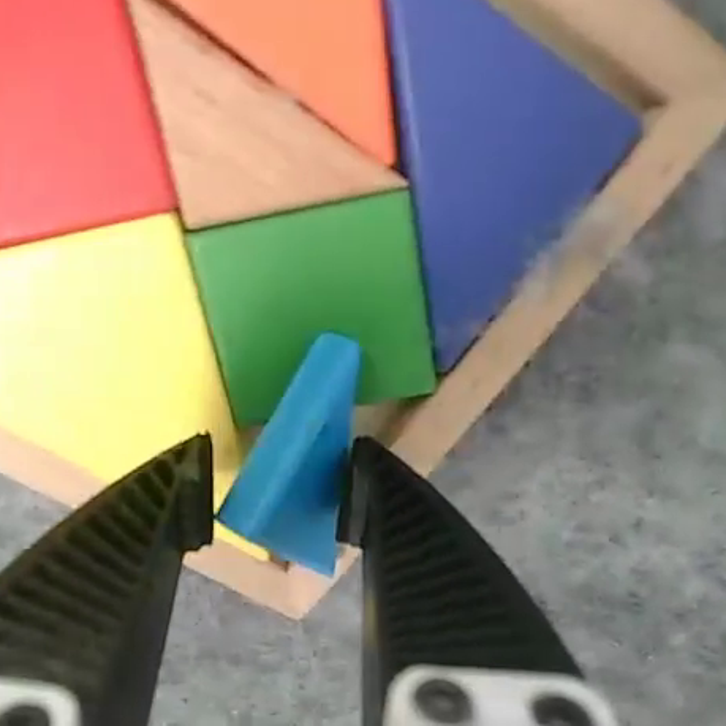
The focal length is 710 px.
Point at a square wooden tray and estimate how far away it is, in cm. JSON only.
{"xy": [636, 173], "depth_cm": 11.0}
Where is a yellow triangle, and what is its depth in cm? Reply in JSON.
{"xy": [52, 337], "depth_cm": 12.3}
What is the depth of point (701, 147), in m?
0.109
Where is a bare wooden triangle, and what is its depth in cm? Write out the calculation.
Position in the image: (228, 149)
Endpoints: (179, 201), (267, 84)
Span in the image = √((267 − 179)² + (201 − 84)²) = 146 px
Real span ≈ 2.3 cm
Distance = focal length × real span / span in the image = 710 × 2.3 / 146 = 11.2 cm
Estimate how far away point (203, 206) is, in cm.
11.5
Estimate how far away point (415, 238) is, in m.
0.115
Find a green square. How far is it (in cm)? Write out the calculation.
Position in the image: (307, 276)
Endpoints: (209, 328), (424, 290)
Span in the image = √((424 − 209)² + (328 − 290)²) = 218 px
Real span ≈ 3.6 cm
Distance = focal length × real span / span in the image = 710 × 3.6 / 218 = 11.7 cm
